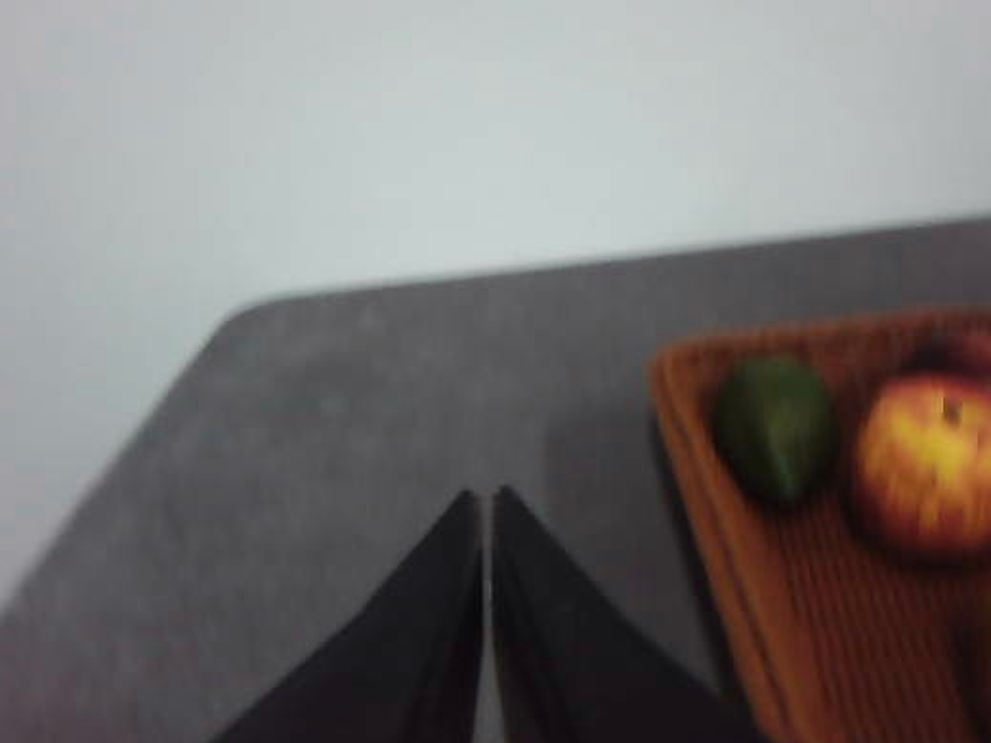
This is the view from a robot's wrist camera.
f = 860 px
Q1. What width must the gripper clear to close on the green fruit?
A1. approximately 2.1 in

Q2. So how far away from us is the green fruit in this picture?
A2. approximately 15.2 in

